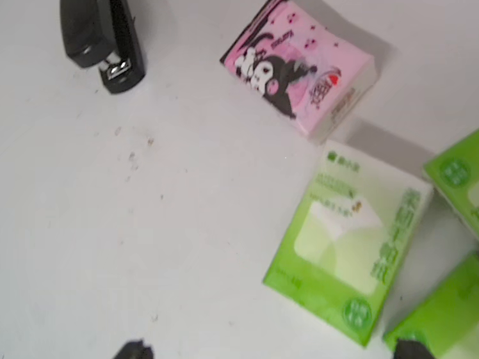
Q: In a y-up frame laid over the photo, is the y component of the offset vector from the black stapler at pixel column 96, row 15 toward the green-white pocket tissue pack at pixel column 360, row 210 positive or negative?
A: Negative.
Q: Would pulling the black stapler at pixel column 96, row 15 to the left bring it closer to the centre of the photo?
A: No.
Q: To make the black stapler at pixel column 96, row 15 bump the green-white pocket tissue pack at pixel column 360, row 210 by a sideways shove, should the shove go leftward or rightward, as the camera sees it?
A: Rightward.
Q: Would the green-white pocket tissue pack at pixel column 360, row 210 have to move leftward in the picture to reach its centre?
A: Yes.
